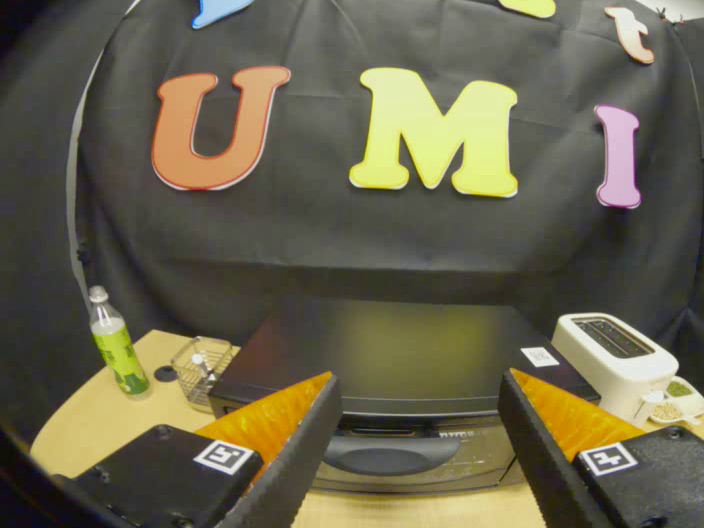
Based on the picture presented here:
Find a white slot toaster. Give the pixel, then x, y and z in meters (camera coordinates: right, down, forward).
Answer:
(614,362), at (0.292, 0.140, 0.263)

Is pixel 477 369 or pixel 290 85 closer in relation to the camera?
pixel 477 369

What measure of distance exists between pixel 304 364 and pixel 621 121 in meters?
0.888

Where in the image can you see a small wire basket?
(204, 368)

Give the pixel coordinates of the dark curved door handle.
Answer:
(381, 457)

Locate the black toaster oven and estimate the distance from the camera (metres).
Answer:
[391, 362], 0.276 metres

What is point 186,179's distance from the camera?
59.3 centimetres

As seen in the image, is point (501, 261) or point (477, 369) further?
point (501, 261)

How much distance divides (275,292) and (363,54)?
58.5 centimetres

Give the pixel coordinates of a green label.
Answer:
[116,345]

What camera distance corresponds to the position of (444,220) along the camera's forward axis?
1.944 ft

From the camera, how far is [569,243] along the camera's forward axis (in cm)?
58.5

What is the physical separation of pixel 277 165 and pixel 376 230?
0.242 metres

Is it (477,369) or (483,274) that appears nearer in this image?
(477,369)

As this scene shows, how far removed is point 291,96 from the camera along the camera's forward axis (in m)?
0.555

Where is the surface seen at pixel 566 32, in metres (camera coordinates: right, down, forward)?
(0.502, -0.700, 0.466)

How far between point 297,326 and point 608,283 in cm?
72.5

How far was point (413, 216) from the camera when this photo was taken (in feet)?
1.951

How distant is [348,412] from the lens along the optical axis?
0.209 m

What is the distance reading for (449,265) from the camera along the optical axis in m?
0.606

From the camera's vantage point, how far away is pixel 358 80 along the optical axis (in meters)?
0.546

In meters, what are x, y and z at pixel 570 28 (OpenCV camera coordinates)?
(0.520, -0.726, 0.460)
